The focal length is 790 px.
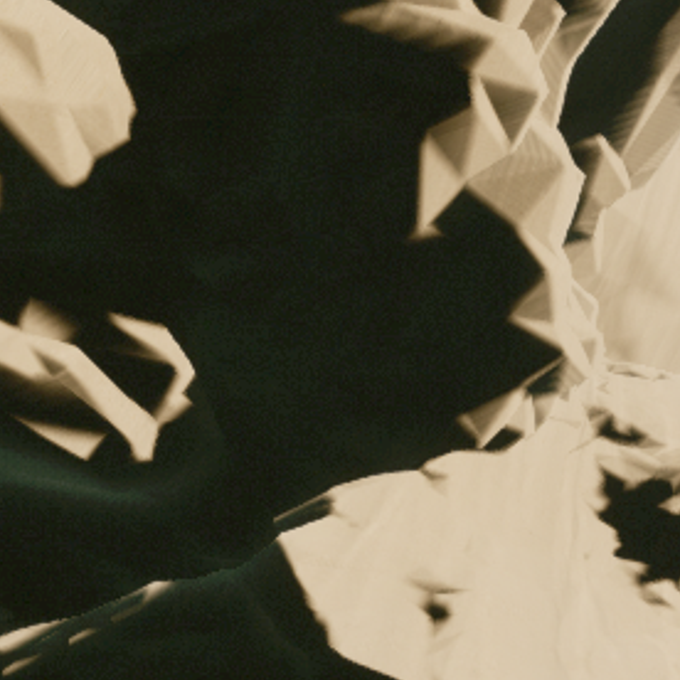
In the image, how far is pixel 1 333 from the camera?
1105 centimetres

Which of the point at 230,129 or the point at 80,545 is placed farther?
the point at 80,545

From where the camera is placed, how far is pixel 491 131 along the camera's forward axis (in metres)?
11.9

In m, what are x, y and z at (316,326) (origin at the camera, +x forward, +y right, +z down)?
(12.98, -0.27, -0.17)

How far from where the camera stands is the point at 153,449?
39.4ft

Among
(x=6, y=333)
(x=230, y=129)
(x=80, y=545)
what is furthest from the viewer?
(x=80, y=545)

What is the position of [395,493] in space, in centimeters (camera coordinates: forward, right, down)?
(1169, 89, 233)

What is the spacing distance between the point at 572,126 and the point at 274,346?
8.08 m

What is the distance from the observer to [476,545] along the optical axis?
10.9 metres

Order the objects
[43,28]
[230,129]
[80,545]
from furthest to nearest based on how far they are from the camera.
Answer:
[80,545]
[230,129]
[43,28]

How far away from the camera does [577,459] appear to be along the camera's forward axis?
14.8 meters

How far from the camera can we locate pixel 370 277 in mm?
12414

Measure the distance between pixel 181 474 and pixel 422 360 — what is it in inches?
169

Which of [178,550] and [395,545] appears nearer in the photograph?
[395,545]

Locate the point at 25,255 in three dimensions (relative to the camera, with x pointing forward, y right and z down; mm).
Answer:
(11569, -3990, -1059)

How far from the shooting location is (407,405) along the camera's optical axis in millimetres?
13053

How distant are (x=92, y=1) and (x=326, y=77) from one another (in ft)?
11.3

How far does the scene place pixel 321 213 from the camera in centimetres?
1237

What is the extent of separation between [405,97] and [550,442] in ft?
23.2

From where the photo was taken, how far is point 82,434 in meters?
11.4

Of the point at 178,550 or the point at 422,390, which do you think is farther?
the point at 178,550

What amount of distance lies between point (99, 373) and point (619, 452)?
32.0ft

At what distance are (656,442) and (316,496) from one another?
7280 mm
